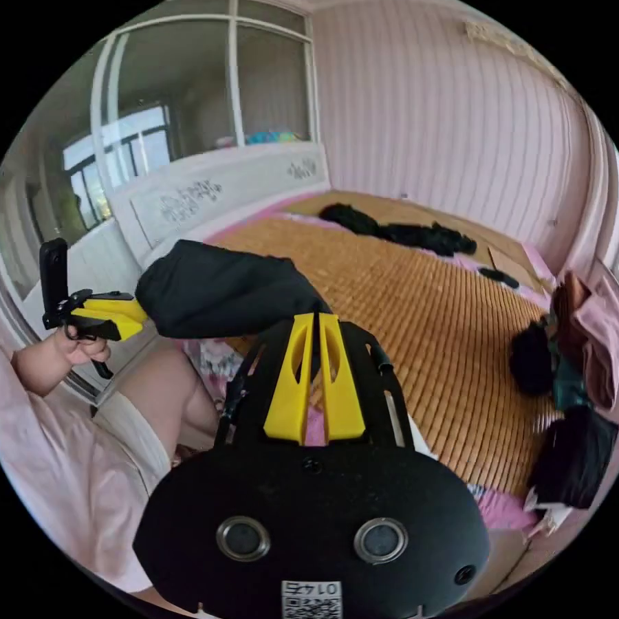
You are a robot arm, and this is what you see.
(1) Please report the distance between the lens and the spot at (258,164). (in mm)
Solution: 1305 mm
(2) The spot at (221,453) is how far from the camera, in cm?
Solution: 4.5 cm
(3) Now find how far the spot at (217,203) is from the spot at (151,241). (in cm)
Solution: 52.7 cm
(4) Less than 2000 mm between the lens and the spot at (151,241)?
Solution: Yes
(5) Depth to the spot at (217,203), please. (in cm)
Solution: 117.5 cm
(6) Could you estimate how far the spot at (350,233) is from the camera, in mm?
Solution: 1051 mm
